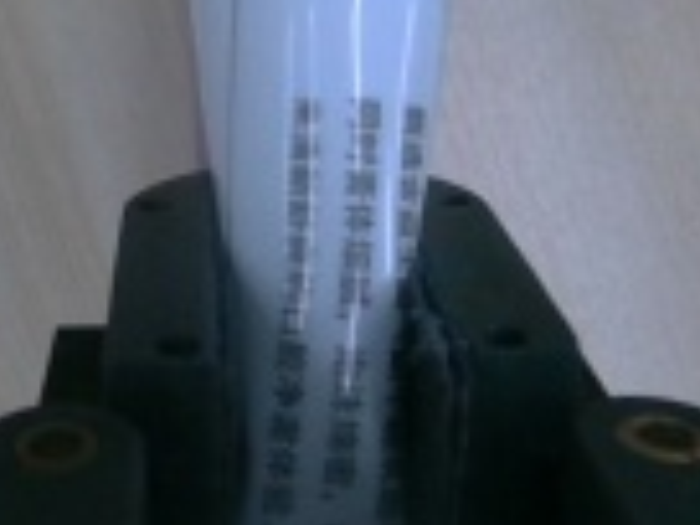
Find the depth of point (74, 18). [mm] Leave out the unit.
150
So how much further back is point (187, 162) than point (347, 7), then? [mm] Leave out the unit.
77
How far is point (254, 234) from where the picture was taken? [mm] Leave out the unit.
82
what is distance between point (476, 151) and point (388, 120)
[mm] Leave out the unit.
79
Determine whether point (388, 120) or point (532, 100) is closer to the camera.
point (388, 120)
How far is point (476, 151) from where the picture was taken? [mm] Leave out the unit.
156
